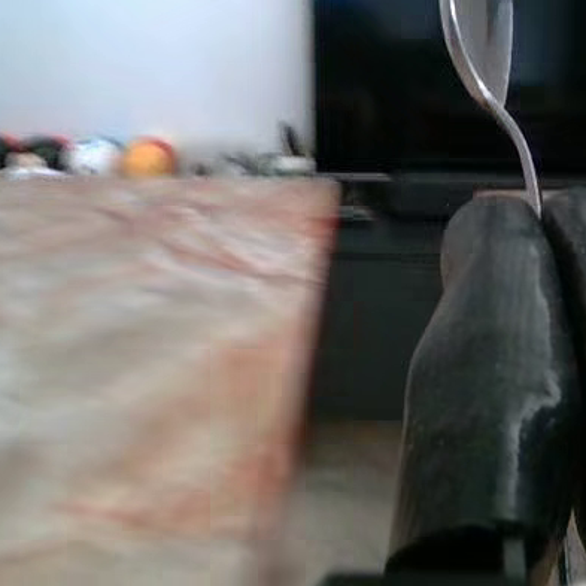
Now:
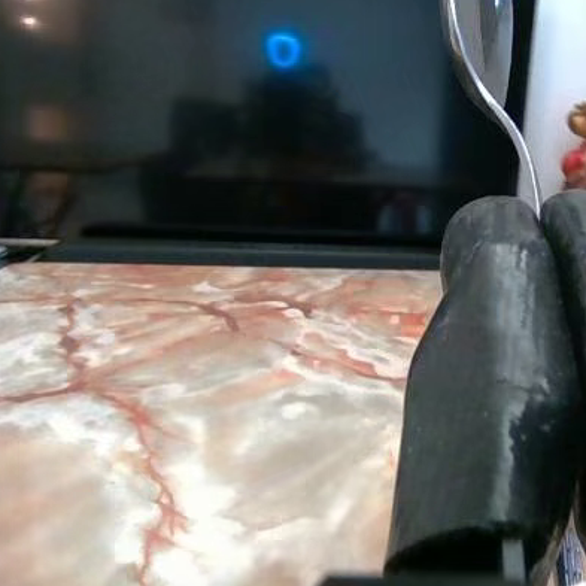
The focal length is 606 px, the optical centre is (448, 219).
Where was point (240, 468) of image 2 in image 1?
[47, 352]
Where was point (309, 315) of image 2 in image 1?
[210, 217]
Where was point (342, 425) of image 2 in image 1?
[183, 314]
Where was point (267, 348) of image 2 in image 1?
[147, 246]
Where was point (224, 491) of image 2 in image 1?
[16, 373]
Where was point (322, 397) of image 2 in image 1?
[177, 289]
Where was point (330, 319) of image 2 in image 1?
[230, 221]
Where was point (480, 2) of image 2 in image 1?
moved
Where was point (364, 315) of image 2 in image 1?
[269, 217]
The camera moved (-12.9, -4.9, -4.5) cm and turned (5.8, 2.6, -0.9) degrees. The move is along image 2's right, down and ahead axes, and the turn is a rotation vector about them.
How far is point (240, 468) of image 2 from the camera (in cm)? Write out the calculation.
In image 1: (47, 352)
Lens distortion: small
With the camera's turn undone = (47, 352) rotated by (-5.8, -2.6, 0.9) degrees = (-9, 417)
Parallax in x = -9 - 240 = -249 px
Pixels from centre = -9 - 448 = -457 px
Depth = (focal length × move right - pixels from centre × move ahead) / parallax = (606 × (-12.9) - (-457) × (-4.5)) / (-249) = (-7817.4 - 2056.5) / (-249) = -9873.9 / (-249) = 39.7 cm
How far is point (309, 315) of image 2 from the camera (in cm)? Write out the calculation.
In image 1: (210, 217)
Lens distortion: small
With the camera's turn undone = (210, 217) rotated by (-5.8, -2.6, 0.9) degrees = (176, 275)
Parallax in x = 176 - 309 = -133 px
Pixels from centre = 176 - 448 = -272 px
Depth = (focal length × move right - pixels from centre × move ahead) / parallax = (606 × (-12.9) - (-272) × (-4.5)) / (-133) = (-7817.4 - 1224) / (-133) = -9041.4 / (-133) = 68.0 cm
